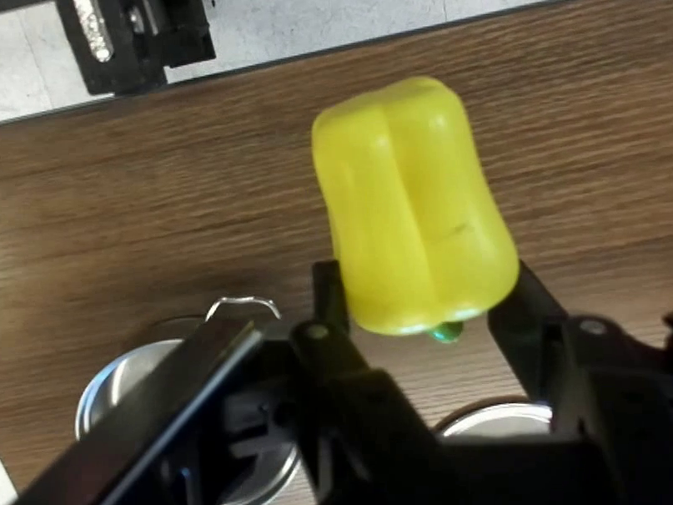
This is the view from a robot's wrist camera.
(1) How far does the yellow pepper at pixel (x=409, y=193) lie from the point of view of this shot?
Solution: The depth is 148 millimeters.
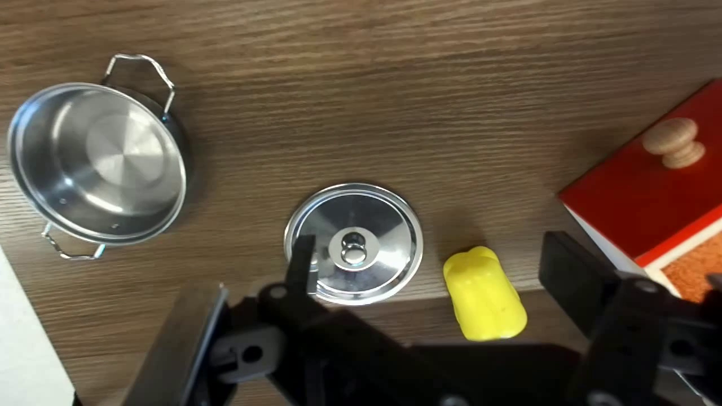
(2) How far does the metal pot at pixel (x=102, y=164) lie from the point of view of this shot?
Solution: The depth is 275 millimeters.
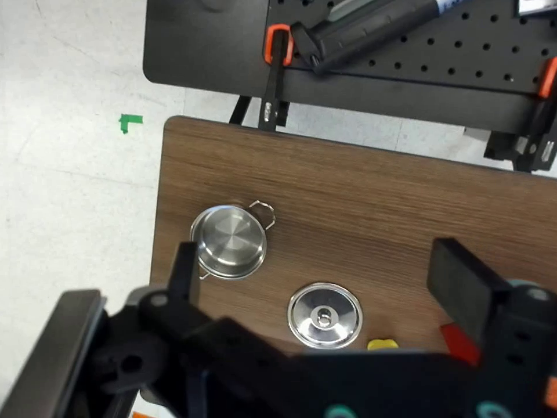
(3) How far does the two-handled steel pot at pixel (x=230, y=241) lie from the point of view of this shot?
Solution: The depth is 570 millimeters.
